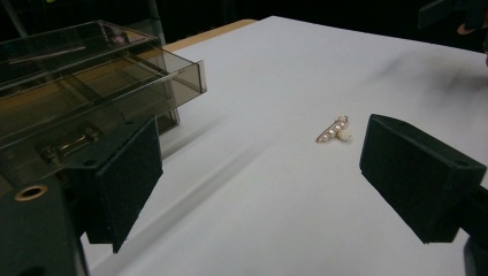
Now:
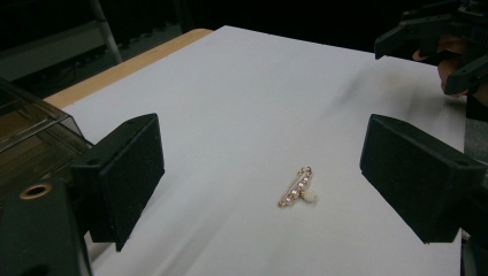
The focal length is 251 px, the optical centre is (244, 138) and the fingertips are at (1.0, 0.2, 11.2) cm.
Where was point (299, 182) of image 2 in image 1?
[336, 125]
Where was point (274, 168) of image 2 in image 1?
[313, 116]
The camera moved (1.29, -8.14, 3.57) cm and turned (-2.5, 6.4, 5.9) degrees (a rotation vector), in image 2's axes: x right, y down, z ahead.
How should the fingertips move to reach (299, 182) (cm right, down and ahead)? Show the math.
In image 1: (336, 125)
Lens distortion: small
Corrected for the turn = (336, 125) rotated by (2.5, -6.4, -5.9) degrees = (303, 107)
Shift in y = 107 - 182 = -75 px
Pixels from centre = 107 - 138 = -31 px
Depth = (focal length * move down - pixels from centre * move ahead) / shift = (251 * (-8.14) - (-31) * 3.57) / (-75) = (-2043.14 - (-110.67)) / (-75) = -1932.47 / (-75) = 25.8 cm
Right of the camera = (x - centre x) * depth / focal length = (299 - 244) * 25.8 / 251 = 5.7 cm
Down from the camera = (y - centre y) * depth / focal length = (182 - 138) * 25.8 / 251 = 4.5 cm
From the fingertips = (right, down, depth) - fingertips = (5.7, 4.5, 25.8) - (1.0, 0.2, 11.2) = (4.7, 4.3, 14.6) cm
Between the fingers? no
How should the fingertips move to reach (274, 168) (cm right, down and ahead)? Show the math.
In image 1: (313, 116)
Lens distortion: small
Corrected for the turn = (313, 116) rotated by (2.5, -6.4, -5.9) degrees = (281, 100)
Shift in y = 100 - 168 = -68 px
Pixels from centre = 100 - 138 = -38 px
Depth = (focal length * move down - pixels from centre * move ahead) / shift = (251 * (-8.14) - (-38) * 3.57) / (-68) = (-2043.14 - (-135.66)) / (-68) = -1907.48 / (-68) = 28.1 cm
Right of the camera = (x - centre x) * depth / focal length = (274 - 244) * 28.1 / 251 = 3.4 cm
Down from the camera = (y - centre y) * depth / focal length = (168 - 138) * 28.1 / 251 = 3.4 cm
From the fingertips = (right, down, depth) - fingertips = (3.4, 3.4, 28.1) - (1.0, 0.2, 11.2) = (2.4, 3.2, 16.9) cm
Between the fingers? no
